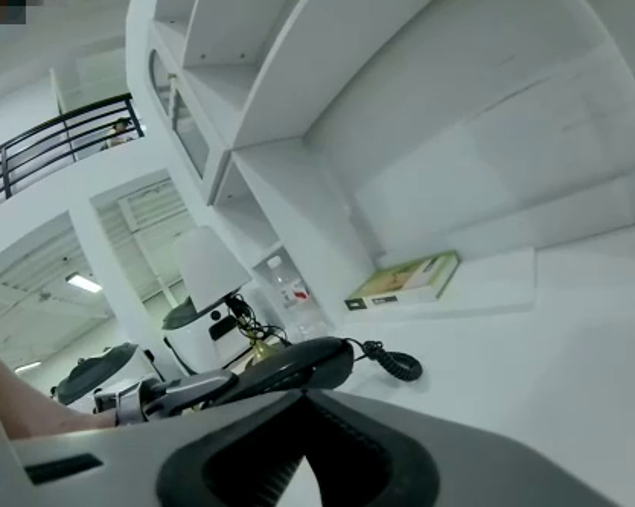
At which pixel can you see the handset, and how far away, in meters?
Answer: column 277, row 369, 0.211 meters
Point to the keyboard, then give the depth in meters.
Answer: Not in the image.
